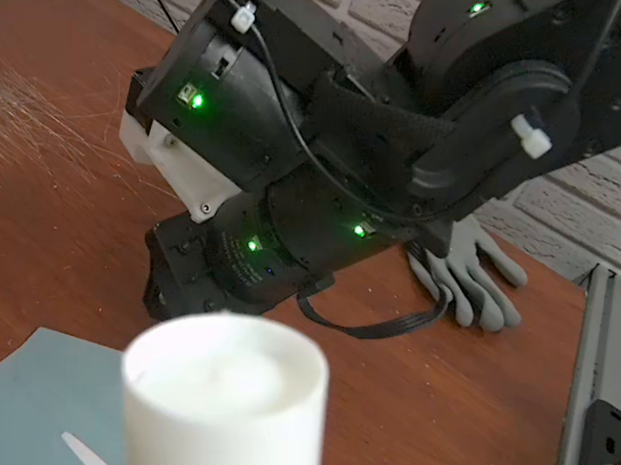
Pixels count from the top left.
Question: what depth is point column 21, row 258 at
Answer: 0.398 meters

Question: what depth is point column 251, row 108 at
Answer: 0.227 meters

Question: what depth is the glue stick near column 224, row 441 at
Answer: 0.059 meters

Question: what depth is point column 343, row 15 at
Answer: 0.701 meters

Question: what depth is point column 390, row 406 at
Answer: 0.440 meters

